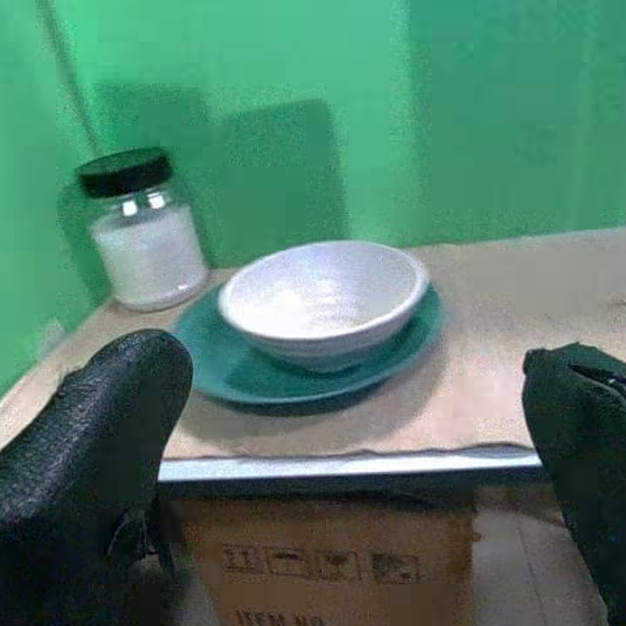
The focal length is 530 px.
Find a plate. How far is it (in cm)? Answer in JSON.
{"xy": [232, 372], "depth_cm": 40.0}
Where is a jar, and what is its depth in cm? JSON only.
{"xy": [145, 240], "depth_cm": 51.3}
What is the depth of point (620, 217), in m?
0.55
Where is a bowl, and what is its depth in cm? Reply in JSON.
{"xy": [316, 305], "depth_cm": 44.9}
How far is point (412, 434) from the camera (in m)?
0.34
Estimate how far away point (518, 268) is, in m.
0.51
